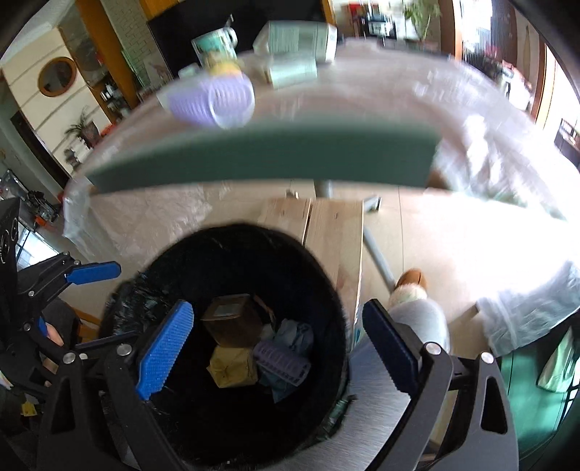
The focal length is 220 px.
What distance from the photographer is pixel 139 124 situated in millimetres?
252

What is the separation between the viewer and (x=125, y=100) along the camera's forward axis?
1643 millimetres

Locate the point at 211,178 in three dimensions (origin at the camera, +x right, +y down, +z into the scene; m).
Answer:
(-0.045, -0.044, 0.140)

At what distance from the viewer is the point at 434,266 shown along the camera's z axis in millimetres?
792

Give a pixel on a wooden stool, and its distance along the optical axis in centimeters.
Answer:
[326, 232], 48.0 centimeters

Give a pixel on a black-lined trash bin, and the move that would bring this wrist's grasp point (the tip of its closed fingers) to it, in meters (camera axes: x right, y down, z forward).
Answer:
(302,278), offset (0.022, -0.005, 0.080)

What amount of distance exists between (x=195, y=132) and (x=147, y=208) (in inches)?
16.89

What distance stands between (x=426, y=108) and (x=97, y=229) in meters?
0.541

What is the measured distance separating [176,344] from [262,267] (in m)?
0.168

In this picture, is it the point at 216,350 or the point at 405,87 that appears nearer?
the point at 405,87

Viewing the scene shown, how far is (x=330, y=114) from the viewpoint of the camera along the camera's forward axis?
5.03 inches

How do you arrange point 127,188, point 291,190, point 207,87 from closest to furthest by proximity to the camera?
1. point 207,87
2. point 127,188
3. point 291,190

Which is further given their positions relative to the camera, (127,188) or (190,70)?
(190,70)

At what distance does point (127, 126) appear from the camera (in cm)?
27.8

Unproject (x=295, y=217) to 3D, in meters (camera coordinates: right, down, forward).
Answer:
(0.041, -0.063, 0.519)

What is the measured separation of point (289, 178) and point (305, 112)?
0.188 ft

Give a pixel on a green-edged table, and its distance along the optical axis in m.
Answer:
(261, 156), 0.116 m

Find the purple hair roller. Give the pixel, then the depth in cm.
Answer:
(283, 361), 26.9 cm

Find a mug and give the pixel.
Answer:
(216, 45)

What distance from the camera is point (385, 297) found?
762 millimetres

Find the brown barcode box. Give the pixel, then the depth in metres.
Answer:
(232, 322), 0.276 metres

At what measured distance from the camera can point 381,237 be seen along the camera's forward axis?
92.3cm

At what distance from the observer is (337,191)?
1.080 metres
